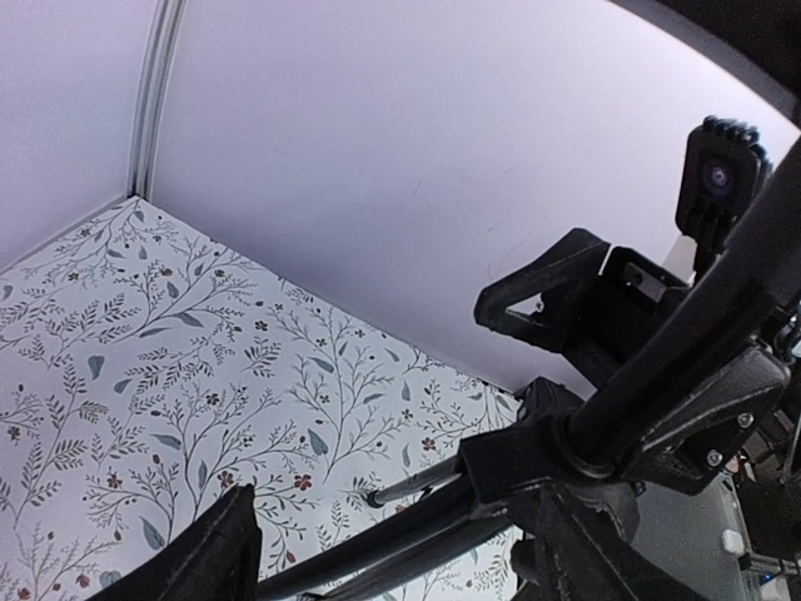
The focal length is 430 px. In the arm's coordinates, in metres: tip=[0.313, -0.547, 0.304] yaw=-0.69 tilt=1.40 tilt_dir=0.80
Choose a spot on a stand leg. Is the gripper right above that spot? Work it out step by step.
Stand leg: at (443, 510)
Where the gripper would land: (308, 586)
Error right in the picture ≈ 0.023 m
Error up in the picture ≈ 0.013 m
Picture right, in the arm's axes = (cos(yaw), sin(yaw)) = (cos(-0.69), sin(-0.69)) = (0.771, -0.637)
Picture up, in the arm's axes = (-sin(yaw), cos(yaw)) = (0.637, 0.771)
Move = error right · picture right + error up · picture up = 0.023 · (0.771, -0.637) + 0.013 · (0.637, 0.771) = (0.026, -0.005) m
New position = tip + move = (0.313, -0.547) + (0.026, -0.005) = (0.339, -0.552) m
Distance to move = √(0.026² + (-0.005)²) = 0.026 m
Lined up (within 0.02 m)? 0.026 ≥ 0.02, so no
